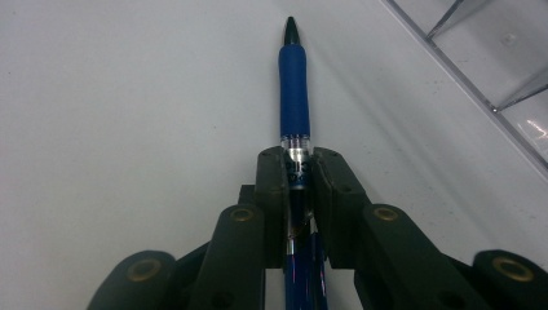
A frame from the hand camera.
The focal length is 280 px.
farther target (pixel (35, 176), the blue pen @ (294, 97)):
pixel (35, 176)
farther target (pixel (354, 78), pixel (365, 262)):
pixel (354, 78)
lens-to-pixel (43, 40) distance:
0.130 m
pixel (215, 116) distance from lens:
0.120 m
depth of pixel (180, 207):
0.113 m
